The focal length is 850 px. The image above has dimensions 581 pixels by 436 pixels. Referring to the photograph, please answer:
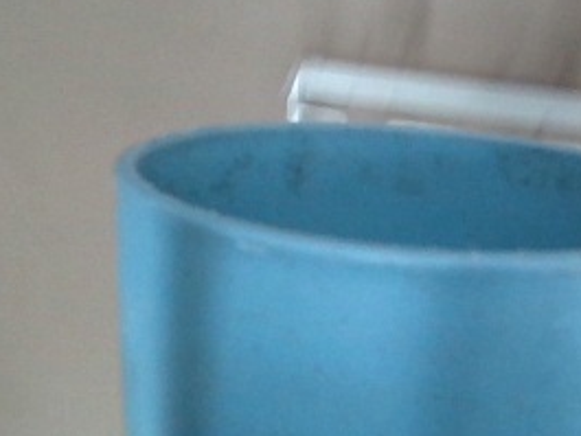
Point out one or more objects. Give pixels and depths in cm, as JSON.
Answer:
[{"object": "rack", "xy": [498, 108], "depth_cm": 46.5}, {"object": "cup", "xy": [408, 382], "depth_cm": 8.7}]

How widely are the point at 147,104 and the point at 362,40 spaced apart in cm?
13.9

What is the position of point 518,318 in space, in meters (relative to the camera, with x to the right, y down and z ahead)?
(0.023, 0.010, 0.085)

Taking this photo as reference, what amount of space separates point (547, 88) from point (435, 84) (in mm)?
62

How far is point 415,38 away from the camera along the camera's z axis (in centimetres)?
44.4

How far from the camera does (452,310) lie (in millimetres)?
84

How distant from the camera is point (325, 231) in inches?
5.74

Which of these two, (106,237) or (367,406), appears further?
(106,237)

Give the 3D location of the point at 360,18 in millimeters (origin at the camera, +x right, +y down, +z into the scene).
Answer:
(37, -105, 444)

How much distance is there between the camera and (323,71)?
471mm

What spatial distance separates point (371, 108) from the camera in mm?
484

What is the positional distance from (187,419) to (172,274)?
1.7 cm

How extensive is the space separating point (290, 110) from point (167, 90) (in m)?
0.071

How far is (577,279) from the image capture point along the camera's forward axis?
84 mm

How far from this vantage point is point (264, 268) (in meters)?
0.085

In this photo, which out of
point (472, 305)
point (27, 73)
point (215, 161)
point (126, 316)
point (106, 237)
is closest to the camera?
point (472, 305)

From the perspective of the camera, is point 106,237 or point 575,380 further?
point 106,237

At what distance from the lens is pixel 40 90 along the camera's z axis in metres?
0.528
